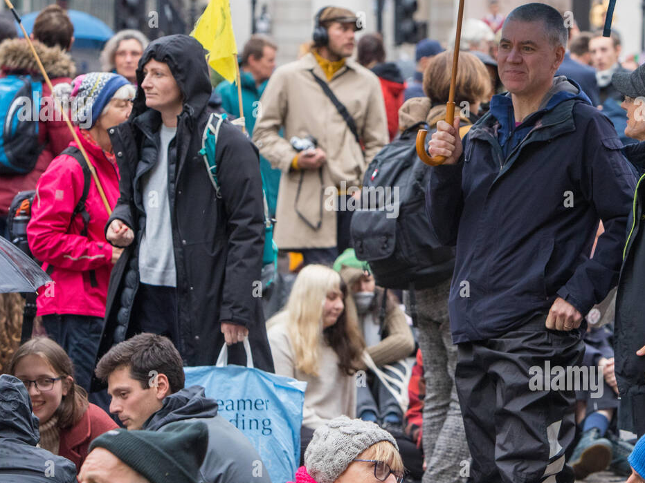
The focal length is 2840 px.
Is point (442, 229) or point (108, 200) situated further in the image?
point (108, 200)

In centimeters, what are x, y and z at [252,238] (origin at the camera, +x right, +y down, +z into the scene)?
(-30, -1, 1229)

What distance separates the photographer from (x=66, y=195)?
13471 mm

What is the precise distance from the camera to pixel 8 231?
50.7ft

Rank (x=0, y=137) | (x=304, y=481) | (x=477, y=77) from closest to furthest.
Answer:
1. (x=304, y=481)
2. (x=477, y=77)
3. (x=0, y=137)

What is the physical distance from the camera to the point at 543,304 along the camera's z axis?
10.3m

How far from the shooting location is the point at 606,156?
10.3 m

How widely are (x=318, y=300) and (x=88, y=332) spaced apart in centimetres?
183

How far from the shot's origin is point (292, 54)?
2427 inches

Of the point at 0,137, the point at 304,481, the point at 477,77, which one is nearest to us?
the point at 304,481

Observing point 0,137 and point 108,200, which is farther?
point 0,137

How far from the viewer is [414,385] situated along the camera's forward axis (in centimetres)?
1589

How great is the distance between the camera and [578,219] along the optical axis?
34.7ft

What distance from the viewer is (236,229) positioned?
1231 centimetres

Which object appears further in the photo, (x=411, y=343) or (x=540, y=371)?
(x=411, y=343)

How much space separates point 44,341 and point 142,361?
3.39 ft

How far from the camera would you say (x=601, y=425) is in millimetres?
15999

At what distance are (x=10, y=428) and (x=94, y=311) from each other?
393cm

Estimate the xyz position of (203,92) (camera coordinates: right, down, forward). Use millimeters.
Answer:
(-525, -658, 12569)

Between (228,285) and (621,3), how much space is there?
4290cm

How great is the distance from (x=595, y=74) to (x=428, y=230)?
661 cm

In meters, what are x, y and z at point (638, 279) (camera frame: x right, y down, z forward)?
(1.11, 0.13, 10.00)

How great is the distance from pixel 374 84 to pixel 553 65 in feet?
28.1
